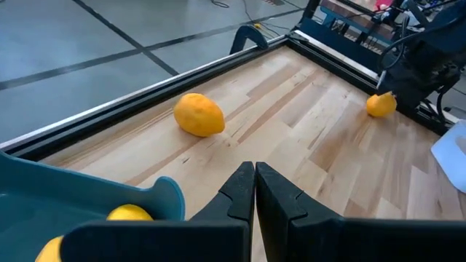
- Would the orange-yellow round fruit @ (x=198, y=113) need a longer hook than the yellow lemon @ (x=128, y=212) to pull it in to the camera?
1) yes
2) no
- 1)
- Counting items across the picture from one side, which side, right or left, should you count from for the orange-yellow round fruit @ (x=198, y=113) to be counted after the yellow lemon @ (x=128, y=212)?
1) left
2) right
- 1)
- If you crop this photo a little at a time from the top edge, which of the orange-yellow round fruit @ (x=198, y=113) or the yellow lemon @ (x=128, y=212) gets cut off first?
1) the yellow lemon
2) the orange-yellow round fruit
- 2)
- After rotating the image a quarter turn to the left, would the yellow lemon @ (x=128, y=212) sit below or above the orange-yellow round fruit @ (x=198, y=113)?
1) above
2) below
- 2)
- Suppose the gripper picks items starting from the bottom of the frame and working up. Which of the orange-yellow round fruit @ (x=198, y=113) or the yellow lemon @ (x=128, y=212) does it pick second?
1) the orange-yellow round fruit
2) the yellow lemon
- 1)
